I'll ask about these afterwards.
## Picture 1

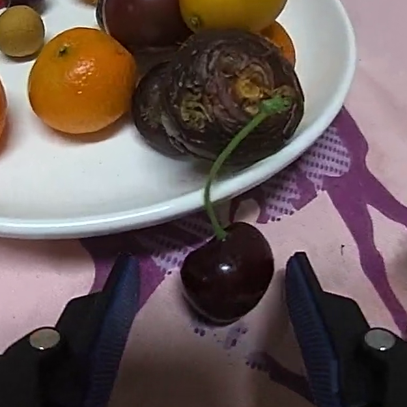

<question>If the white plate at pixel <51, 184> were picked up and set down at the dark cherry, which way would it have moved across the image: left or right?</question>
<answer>right</answer>
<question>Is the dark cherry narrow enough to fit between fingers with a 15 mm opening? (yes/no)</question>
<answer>no</answer>
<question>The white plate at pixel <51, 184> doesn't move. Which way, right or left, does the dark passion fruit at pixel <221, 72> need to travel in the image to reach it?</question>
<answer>left</answer>
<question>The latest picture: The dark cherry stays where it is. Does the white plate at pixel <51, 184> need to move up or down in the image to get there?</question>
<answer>down</answer>
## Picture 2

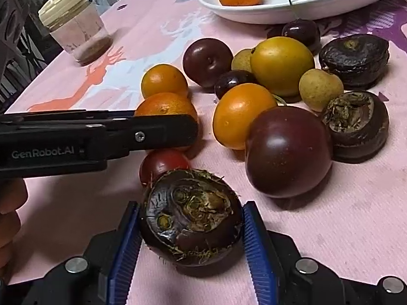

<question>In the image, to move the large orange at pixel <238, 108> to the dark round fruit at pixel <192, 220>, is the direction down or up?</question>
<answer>down</answer>
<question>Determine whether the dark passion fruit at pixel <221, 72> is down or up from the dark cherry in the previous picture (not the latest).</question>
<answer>up</answer>
